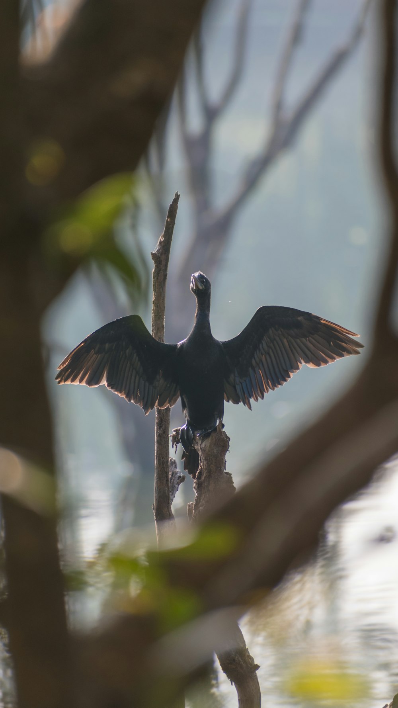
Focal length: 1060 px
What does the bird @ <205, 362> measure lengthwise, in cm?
Around 87.9 centimeters.

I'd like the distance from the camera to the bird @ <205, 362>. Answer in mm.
Around 2958 millimeters.

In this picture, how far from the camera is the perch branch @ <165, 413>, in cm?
Around 298.8 centimeters.

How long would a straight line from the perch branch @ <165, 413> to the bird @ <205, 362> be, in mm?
Around 185 millimeters.

